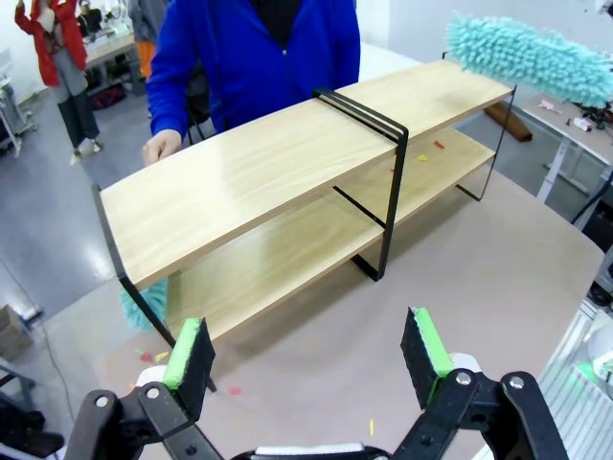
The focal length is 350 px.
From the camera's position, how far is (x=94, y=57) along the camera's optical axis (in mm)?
2456

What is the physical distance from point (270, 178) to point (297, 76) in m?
0.443

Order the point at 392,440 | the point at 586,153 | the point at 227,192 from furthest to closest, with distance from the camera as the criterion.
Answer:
the point at 586,153
the point at 392,440
the point at 227,192

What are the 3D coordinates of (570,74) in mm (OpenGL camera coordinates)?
(398, 243, -374)

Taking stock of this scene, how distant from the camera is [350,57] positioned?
0.810 m

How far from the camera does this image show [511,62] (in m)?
0.417

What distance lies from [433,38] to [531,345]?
7.058ft

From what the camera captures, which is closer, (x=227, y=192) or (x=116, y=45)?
(x=227, y=192)

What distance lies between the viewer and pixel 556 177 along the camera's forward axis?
2240 mm

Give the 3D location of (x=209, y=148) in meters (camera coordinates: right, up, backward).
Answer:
(-0.142, 0.127, -0.485)

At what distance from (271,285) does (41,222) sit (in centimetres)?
232.0

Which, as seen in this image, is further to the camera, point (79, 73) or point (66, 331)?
point (79, 73)

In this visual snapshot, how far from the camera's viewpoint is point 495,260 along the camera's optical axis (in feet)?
2.446

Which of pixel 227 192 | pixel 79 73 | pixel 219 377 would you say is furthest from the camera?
pixel 79 73

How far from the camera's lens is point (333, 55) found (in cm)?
79.8

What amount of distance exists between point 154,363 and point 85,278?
140.6cm

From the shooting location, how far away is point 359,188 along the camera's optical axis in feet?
2.259

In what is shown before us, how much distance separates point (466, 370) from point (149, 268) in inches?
12.73

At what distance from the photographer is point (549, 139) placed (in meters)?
2.624

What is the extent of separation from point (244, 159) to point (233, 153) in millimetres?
24

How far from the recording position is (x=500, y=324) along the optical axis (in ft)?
2.082

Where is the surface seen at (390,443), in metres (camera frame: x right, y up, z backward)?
(0.142, -0.352, -0.504)

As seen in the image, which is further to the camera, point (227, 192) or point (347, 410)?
point (347, 410)
